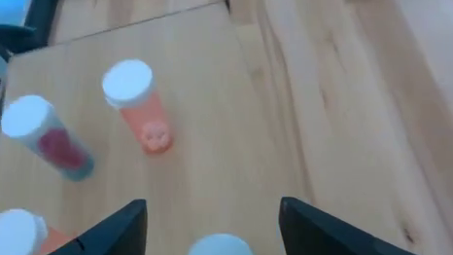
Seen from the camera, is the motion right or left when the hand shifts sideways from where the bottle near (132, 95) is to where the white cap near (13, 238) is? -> left
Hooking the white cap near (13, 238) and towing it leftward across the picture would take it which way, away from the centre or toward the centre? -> away from the centre
